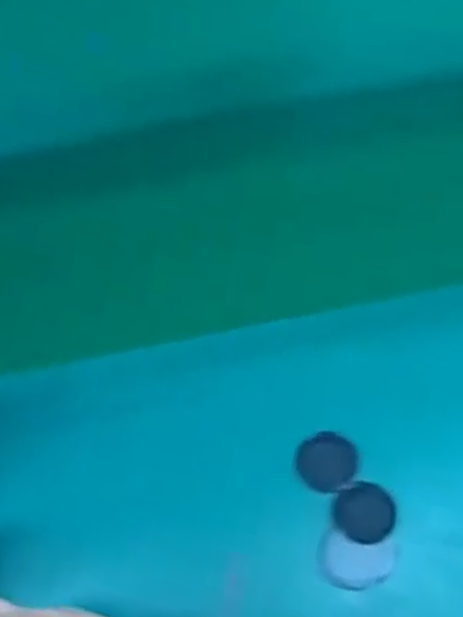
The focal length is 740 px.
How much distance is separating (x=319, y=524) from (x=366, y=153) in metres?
0.55

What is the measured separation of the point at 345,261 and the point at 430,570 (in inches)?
18.79

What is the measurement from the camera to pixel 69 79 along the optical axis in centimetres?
134.7

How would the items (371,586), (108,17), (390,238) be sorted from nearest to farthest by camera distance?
(371,586) < (390,238) < (108,17)

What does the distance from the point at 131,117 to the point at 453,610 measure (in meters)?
1.12

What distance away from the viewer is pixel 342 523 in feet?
1.99

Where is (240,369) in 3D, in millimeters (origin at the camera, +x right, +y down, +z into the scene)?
(8, 54, 672)

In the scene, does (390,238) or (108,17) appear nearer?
(390,238)

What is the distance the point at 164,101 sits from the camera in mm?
1452

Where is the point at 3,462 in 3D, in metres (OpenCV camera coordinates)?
(-0.196, 0.132, 0.642)

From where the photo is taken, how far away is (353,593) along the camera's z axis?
1.925 feet

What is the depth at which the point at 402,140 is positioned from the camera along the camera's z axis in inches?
38.73

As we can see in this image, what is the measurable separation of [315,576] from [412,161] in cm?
58.8

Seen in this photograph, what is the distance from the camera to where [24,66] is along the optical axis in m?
1.29

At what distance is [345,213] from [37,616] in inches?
27.97

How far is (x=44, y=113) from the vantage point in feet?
4.42

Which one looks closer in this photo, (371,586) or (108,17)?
(371,586)

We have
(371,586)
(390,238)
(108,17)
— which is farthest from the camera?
(108,17)

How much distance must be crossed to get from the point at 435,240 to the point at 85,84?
740 mm

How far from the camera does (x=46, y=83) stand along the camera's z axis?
132.7 cm

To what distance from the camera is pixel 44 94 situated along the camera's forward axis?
1.33 m

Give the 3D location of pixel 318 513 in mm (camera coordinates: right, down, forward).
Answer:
(71, 168, 615)

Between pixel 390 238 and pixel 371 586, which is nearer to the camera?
pixel 371 586
